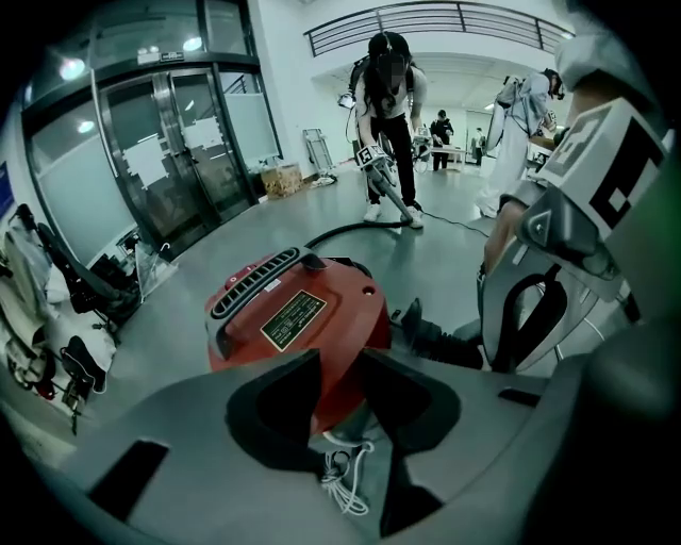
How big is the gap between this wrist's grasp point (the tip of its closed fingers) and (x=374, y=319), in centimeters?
2.4

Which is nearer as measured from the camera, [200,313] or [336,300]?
[336,300]

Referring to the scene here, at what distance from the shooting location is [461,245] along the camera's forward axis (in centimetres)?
84.9

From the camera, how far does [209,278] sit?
40.76 inches

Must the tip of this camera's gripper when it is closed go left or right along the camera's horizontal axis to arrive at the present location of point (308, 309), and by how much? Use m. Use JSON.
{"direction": "left", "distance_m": 0.040}

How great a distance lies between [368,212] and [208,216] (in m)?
2.219

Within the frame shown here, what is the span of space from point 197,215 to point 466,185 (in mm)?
3784

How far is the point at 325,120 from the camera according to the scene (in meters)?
2.939

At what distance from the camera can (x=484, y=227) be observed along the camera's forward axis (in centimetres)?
95.4

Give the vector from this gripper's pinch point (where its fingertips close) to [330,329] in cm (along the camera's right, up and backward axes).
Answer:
(-1.5, 0.7, -0.8)

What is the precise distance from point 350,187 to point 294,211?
3.178 ft

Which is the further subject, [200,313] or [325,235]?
[325,235]

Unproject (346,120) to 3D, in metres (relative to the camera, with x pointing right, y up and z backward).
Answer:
(0.186, 4.225, -3.599)

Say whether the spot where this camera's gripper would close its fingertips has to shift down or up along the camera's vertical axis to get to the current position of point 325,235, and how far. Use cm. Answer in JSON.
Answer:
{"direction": "up", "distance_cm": 30.1}

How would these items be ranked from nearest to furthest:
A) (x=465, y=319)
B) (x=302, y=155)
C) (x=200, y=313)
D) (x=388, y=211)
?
1. (x=465, y=319)
2. (x=200, y=313)
3. (x=388, y=211)
4. (x=302, y=155)

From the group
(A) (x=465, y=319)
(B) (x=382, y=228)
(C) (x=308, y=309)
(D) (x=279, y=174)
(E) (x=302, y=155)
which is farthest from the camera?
(E) (x=302, y=155)

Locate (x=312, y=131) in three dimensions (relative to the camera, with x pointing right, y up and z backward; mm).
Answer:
(-565, 2843, -2686)

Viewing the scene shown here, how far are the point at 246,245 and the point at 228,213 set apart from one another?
1.357 m

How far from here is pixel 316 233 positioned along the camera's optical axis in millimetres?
1244

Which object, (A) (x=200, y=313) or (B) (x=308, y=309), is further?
(A) (x=200, y=313)

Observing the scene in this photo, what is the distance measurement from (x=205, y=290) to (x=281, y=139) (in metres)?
2.937

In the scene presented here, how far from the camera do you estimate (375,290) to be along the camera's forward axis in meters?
0.133

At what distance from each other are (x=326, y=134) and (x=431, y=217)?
11.575ft

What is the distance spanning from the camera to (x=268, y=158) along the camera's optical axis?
247.7 centimetres

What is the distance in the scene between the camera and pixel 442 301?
60.6cm

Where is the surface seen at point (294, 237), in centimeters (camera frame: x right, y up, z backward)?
(-36.7, 25.3, -125.4)

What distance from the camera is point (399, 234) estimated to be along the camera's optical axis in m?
1.044
